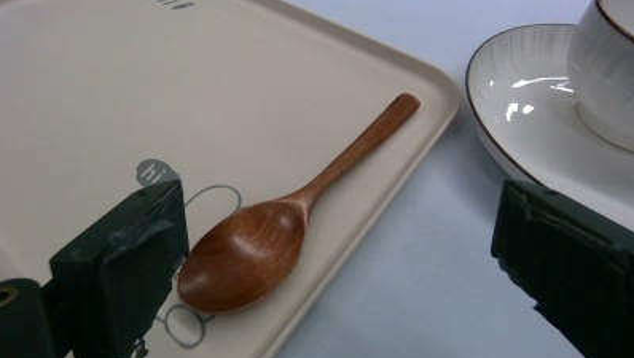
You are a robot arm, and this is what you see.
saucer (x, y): (531,104)
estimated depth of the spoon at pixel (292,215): 17.2 cm.
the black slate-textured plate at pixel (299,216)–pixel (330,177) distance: No black slate-textured plate in this image.
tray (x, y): (212,80)
